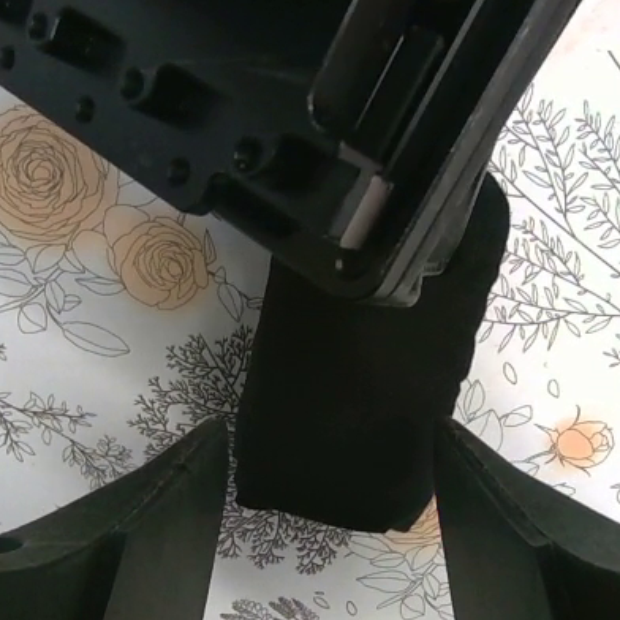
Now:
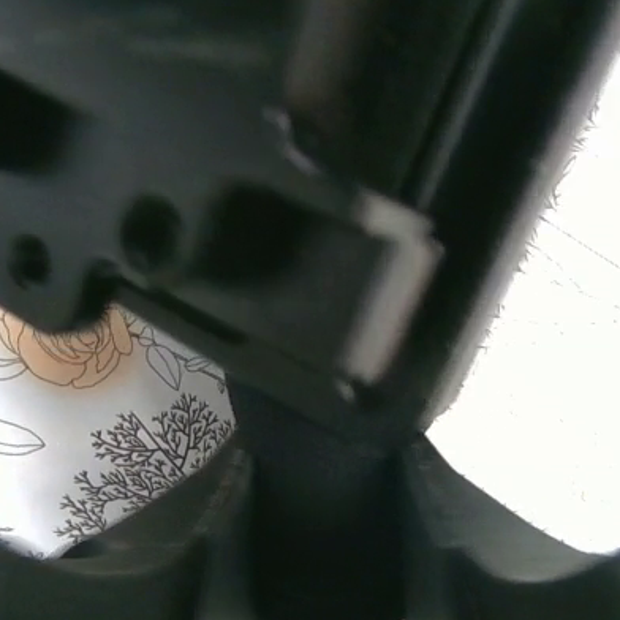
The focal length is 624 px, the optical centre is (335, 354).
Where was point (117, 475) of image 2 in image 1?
[182, 383]
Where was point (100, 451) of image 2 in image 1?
[171, 362]
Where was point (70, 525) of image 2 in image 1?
[140, 419]
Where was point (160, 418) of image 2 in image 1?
[221, 342]
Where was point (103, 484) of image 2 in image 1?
[170, 389]
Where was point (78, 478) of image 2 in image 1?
[151, 381]
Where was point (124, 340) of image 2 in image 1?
[202, 277]
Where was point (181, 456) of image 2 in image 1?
[233, 375]
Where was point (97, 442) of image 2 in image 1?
[170, 354]
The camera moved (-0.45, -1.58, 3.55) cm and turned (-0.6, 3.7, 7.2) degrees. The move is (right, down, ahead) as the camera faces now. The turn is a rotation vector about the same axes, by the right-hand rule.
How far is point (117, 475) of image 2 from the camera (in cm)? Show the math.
Same point in image 1: (182, 383)
Lens distortion: small
Corrected for the turn = (182, 383) rotated by (0.6, -3.7, -7.2) degrees = (143, 399)
Disparity in y = 399 − 475 = -76 px
Pixels from centre = 399 − 354 = 45 px
Depth = (focal length × move down − pixels from centre × move ahead) / disparity = (624 × (-1.58) − 45 × 3.55) / (-76) = (-985.92 − 159.75) / (-76) = -1145.67 / (-76) = 15.1 cm
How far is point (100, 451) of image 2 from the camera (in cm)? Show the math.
Same point in image 1: (171, 362)
Lens distortion: small
Corrected for the turn = (171, 362) rotated by (0.6, -3.7, -7.2) degrees = (129, 379)
Disparity in y = 379 − 451 = -72 px
Pixels from centre = 379 − 354 = 25 px
Depth = (focal length × move down − pixels from centre × move ahead) / disparity = (624 × (-1.58) − 25 × 3.55) / (-72) = (-985.92 − 88.75) / (-72) = -1074.67 / (-72) = 14.9 cm
